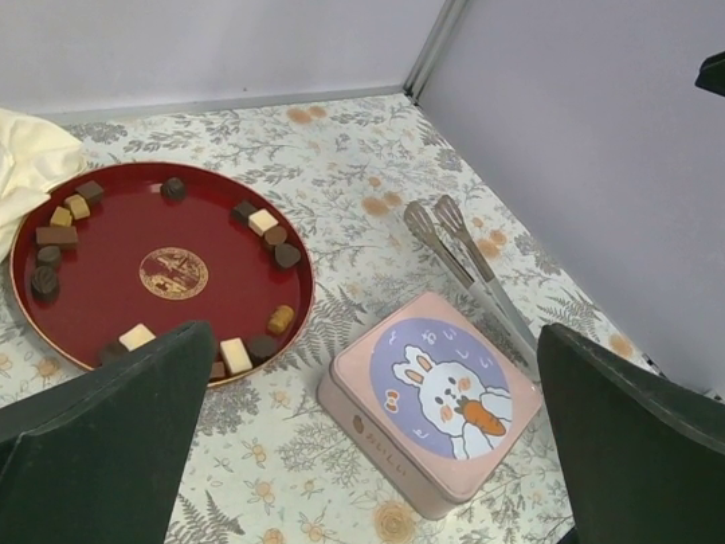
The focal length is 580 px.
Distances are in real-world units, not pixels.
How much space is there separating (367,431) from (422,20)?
2.420 feet

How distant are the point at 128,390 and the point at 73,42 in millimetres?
698

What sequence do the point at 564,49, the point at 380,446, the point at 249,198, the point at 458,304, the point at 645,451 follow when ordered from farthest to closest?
1. the point at 564,49
2. the point at 458,304
3. the point at 249,198
4. the point at 380,446
5. the point at 645,451

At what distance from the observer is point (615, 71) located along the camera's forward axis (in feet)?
2.704

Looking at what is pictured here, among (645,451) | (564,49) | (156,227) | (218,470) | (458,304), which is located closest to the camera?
(645,451)

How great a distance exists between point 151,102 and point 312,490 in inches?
21.85

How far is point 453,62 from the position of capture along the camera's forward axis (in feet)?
3.392

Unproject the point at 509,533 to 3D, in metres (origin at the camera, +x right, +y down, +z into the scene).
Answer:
(0.149, 0.264, 0.580)

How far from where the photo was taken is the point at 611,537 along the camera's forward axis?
0.338ft

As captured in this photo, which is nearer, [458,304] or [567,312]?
[458,304]

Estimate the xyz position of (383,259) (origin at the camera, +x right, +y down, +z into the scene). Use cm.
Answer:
(2.8, -1.6, 76.3)

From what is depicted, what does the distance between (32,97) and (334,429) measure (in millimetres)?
528

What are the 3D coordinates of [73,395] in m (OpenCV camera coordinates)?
(-0.047, 0.020, 0.095)

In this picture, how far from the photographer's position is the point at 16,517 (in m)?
0.073

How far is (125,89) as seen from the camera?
0.758 metres

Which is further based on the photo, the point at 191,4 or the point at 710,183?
the point at 710,183

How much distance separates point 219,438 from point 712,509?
512 millimetres

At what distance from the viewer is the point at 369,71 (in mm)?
1015

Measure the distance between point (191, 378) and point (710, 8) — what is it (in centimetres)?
83.9

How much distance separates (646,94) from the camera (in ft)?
2.627

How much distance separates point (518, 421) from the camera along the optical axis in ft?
1.969

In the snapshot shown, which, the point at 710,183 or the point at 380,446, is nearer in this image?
the point at 380,446

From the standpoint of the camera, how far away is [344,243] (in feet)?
2.480
